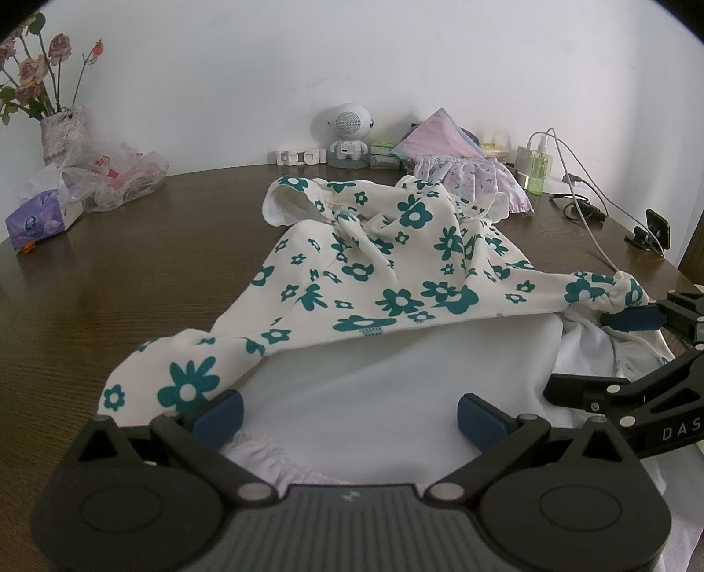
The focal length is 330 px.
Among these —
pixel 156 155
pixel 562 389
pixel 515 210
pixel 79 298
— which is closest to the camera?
pixel 562 389

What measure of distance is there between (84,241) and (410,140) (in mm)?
532

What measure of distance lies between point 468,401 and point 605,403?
0.071 metres

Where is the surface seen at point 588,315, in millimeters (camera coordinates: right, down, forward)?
(169, -3, 193)

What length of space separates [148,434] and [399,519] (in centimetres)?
7.2

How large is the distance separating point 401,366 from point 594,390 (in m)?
0.100

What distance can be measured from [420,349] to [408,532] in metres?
0.127

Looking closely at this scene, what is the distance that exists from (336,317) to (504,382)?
0.098m

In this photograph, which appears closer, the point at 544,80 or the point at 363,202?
the point at 363,202

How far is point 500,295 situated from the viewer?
190 mm

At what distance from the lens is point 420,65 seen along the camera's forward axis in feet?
1.650

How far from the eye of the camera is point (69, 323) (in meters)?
0.200

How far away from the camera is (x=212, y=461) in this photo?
0.067 m

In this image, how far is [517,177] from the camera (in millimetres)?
567

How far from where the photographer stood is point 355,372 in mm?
161

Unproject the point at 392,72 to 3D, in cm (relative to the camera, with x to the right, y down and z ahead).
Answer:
(7.9, -48.2, 51.5)

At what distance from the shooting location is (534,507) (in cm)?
4.8

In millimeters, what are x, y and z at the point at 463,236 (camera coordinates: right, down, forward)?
(93, -69, 263)

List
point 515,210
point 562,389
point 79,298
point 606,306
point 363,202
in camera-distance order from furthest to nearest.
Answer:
1. point 515,210
2. point 363,202
3. point 79,298
4. point 606,306
5. point 562,389

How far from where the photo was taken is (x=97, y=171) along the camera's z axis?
1.551 ft

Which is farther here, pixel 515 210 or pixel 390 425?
pixel 515 210

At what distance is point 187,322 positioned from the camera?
0.208 m

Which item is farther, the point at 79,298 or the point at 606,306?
the point at 79,298
